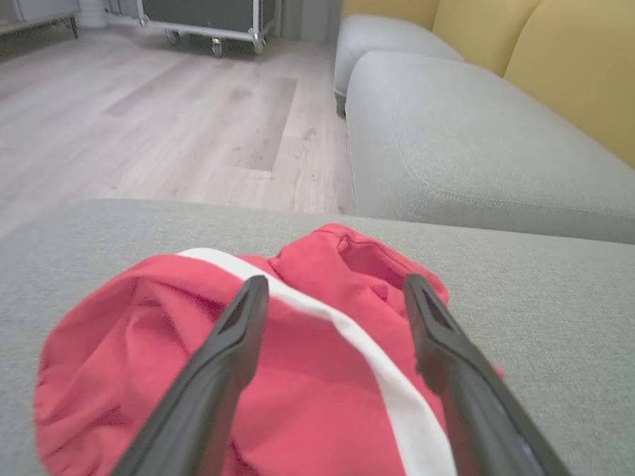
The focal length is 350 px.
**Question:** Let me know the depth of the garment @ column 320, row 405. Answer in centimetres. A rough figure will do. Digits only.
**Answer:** 14

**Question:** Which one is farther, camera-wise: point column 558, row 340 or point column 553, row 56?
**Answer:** point column 553, row 56

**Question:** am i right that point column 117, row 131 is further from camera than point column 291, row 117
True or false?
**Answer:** false

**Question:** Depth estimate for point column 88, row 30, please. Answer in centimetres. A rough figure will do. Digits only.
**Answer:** 246

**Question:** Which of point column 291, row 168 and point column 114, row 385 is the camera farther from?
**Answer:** point column 291, row 168

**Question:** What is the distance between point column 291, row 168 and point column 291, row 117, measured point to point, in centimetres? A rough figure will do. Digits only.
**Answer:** 49

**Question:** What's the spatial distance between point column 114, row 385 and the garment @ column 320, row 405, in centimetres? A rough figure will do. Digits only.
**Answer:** 8

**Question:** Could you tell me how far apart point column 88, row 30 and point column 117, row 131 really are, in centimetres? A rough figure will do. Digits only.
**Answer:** 178

